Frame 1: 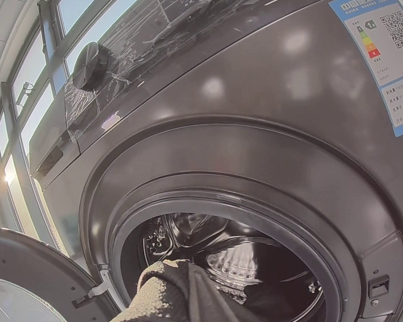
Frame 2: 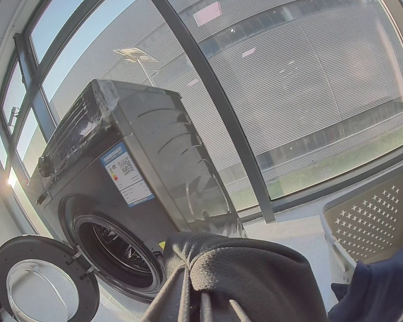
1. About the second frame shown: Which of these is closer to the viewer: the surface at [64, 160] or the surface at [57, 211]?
the surface at [64, 160]
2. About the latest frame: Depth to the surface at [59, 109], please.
124.0 centimetres
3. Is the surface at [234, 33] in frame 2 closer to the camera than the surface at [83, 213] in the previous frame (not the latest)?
nope
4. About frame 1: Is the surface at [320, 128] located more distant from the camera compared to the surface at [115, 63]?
nope
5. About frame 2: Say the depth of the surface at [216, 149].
102.4 centimetres
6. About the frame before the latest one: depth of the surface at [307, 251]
14.2 centimetres
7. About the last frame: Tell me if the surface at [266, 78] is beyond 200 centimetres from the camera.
nope
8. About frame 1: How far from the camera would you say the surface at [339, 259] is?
13.6 centimetres
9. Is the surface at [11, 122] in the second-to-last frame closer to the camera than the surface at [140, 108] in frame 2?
nope
